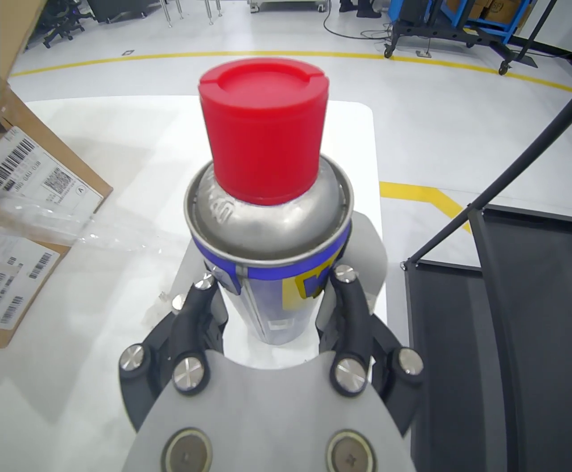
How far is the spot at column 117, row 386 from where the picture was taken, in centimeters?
19.4
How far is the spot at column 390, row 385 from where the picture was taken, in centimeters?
6.3
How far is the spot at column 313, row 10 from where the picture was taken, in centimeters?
229.9
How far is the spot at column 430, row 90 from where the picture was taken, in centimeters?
145.0
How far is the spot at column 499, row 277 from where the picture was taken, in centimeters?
38.4
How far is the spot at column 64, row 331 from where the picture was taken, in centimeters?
21.9
